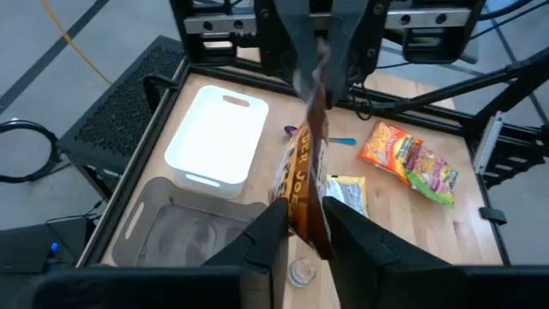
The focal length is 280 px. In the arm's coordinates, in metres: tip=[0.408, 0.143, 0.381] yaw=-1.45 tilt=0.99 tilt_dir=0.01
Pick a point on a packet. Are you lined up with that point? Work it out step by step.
Packet: pixel (306, 185)
Spot straight below the gripper: (302, 205)
Error right in the picture: about -0.002 m
Error up in the picture: about -0.001 m
Picture right, in the arm's axes = (cos(yaw), sin(yaw)) = (cos(-1.45), sin(-1.45)) = (0.121, -0.993)
Picture up, in the arm's axes = (-sin(yaw), cos(yaw)) = (0.993, 0.121)
Move = error right * picture right + error up * picture up = -0.002 * (0.121, -0.993) + (-0.001) * (0.993, 0.121) = (-0.001, 0.002) m
New position = tip + move = (0.408, 0.143) + (-0.001, 0.002) = (0.407, 0.145) m
Length of the move = sqrt((-0.001)^2 + 0.002^2) = 0.002 m
Lined up (within 0.02 m)? 0.002 < 0.02, so yes
